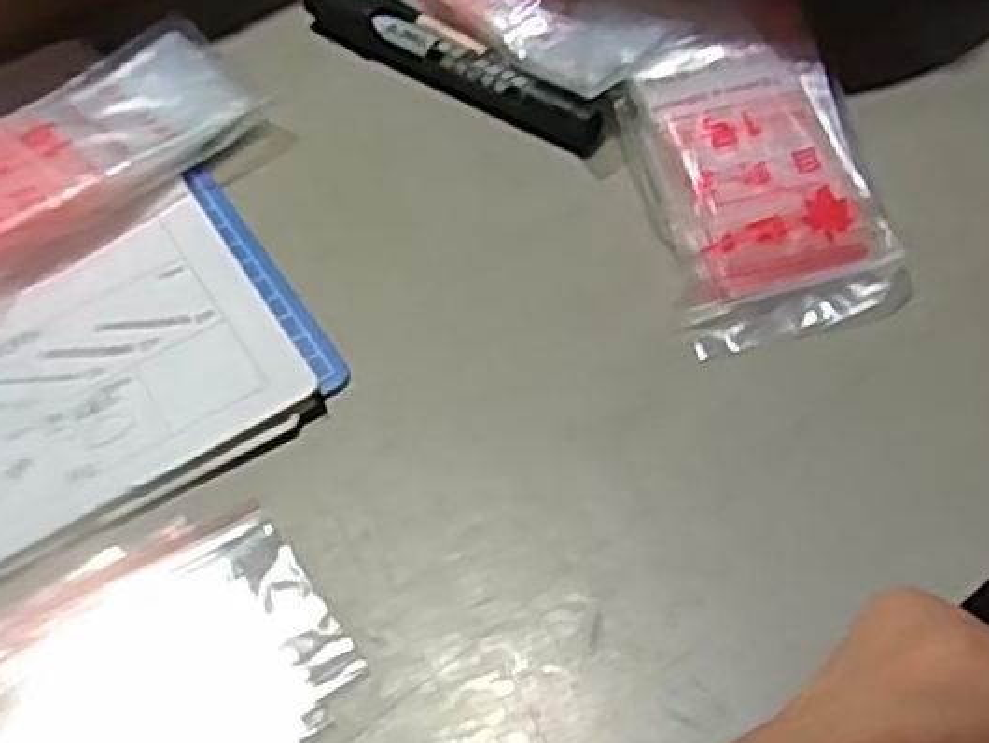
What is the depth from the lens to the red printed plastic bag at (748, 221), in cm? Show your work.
Edges: (713, 45), (806, 334)
Physical size across the line of sight ≈ 10.3 cm
Size in the image = sqrt((806 - 713)^2 + (334 - 45)^2) = 304 px
Focal length ≈ 1240 px
Depth = focal length * physical size / size in the image = 1240 * 10.3 / 304 = 42.0 cm
